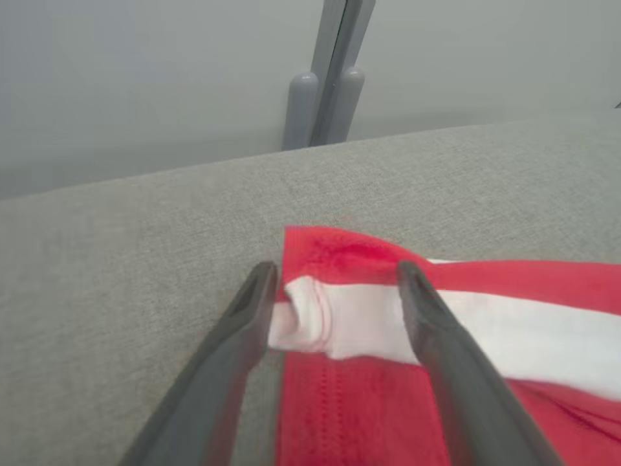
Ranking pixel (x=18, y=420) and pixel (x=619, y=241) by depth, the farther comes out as pixel (x=619, y=241).
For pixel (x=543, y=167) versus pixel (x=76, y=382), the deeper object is pixel (x=543, y=167).
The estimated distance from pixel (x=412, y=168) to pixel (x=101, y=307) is 16.6 cm.
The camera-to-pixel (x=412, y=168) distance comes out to 19.0 cm.
